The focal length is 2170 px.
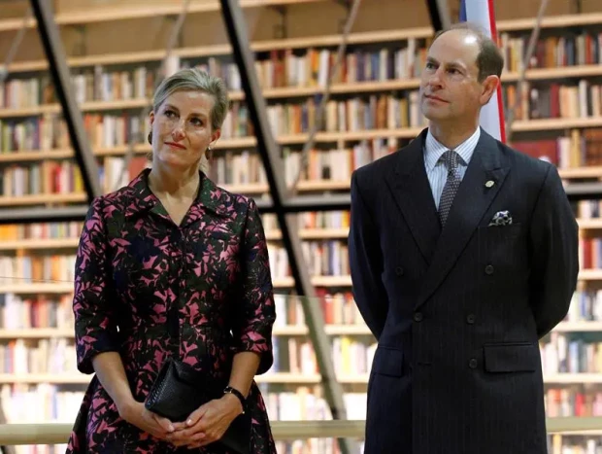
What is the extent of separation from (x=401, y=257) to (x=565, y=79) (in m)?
10.3

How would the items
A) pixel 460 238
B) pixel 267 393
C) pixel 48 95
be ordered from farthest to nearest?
1. pixel 48 95
2. pixel 267 393
3. pixel 460 238

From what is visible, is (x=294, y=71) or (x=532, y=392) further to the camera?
(x=294, y=71)

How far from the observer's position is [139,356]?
15.1 feet

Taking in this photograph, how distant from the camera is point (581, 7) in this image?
1414 centimetres

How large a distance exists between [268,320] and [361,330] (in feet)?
3.31

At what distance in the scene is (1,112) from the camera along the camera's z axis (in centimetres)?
1703

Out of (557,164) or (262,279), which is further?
(557,164)

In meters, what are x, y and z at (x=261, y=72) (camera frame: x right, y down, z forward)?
(-0.28, -1.12, 15.67)

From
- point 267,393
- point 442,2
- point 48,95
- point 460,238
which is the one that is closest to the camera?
point 460,238

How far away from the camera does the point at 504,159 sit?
486cm

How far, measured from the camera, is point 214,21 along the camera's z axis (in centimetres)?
1539

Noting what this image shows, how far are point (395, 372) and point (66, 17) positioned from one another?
11.5m

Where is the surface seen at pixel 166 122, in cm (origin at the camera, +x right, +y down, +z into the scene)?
(-30, -23, 477)

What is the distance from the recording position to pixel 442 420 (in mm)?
4640

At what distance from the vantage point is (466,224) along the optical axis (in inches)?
184

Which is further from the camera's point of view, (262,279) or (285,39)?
(285,39)

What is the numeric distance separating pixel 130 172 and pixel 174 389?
1191cm

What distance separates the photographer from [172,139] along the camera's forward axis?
4747 millimetres

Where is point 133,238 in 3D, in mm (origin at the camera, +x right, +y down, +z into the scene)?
(-365, 25, 4715)

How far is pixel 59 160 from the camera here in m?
16.7

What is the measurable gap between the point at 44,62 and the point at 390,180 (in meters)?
11.4

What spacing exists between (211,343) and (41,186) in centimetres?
1254
